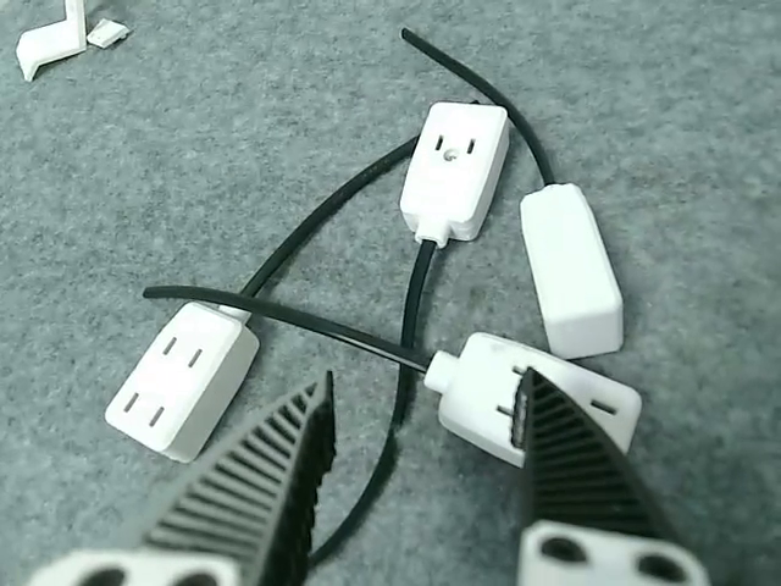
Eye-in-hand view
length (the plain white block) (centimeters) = 5.4
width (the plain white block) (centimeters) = 2.1
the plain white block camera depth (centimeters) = 15.7
